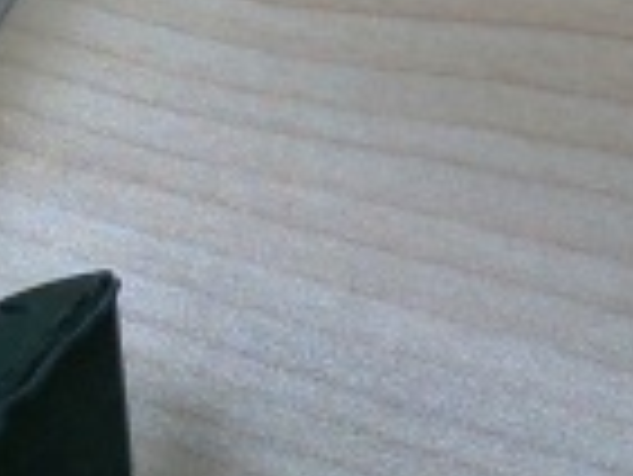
distance from camera to the spot at (505, 154)? Reply in plain English. 11.7 centimeters or so.
Please report the distance between the lens and the spot at (33, 172). Reply in plain English. That's 12.5 centimeters.
Is it more than 6 centimeters from the camera to the spot at (419, 312)? Write 1 for yes and 0 for no. 1
